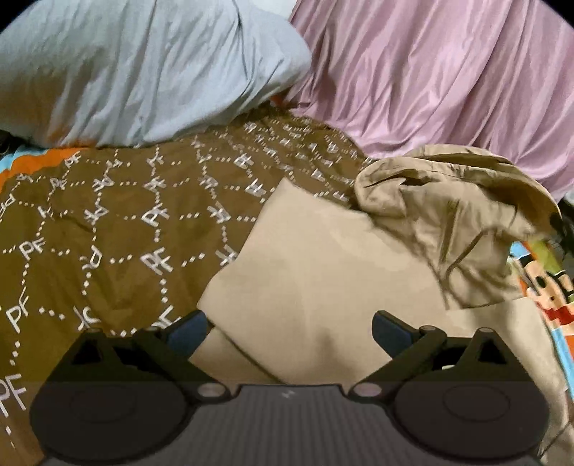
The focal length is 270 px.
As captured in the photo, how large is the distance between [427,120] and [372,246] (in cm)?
73.3

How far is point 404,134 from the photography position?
0.745m

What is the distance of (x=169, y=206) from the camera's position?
278 mm

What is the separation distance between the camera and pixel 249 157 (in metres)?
0.432

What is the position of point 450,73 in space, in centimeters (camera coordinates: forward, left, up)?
(66.6, -57.2, 62.6)

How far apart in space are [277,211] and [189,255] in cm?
12.0

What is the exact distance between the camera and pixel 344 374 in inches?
7.22

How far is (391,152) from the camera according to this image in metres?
0.730

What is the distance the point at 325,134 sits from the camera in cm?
66.2

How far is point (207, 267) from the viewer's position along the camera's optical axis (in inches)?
9.00

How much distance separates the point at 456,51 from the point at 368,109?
1.467 feet

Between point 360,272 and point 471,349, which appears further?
point 360,272

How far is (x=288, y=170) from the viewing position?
445 mm

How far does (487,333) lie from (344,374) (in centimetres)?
12.7

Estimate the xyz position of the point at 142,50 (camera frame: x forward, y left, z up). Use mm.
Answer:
(277, 229, 307)

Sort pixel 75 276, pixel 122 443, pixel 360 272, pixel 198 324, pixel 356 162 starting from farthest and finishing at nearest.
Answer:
pixel 356 162
pixel 360 272
pixel 75 276
pixel 198 324
pixel 122 443

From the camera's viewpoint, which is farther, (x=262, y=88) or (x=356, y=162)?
(x=356, y=162)

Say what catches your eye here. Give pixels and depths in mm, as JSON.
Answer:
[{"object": "pink curtain", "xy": [448, 79], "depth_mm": 676}, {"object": "brown patterned blanket", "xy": [118, 222], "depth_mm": 232}, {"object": "pale blue pillow", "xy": [143, 72], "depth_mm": 303}]
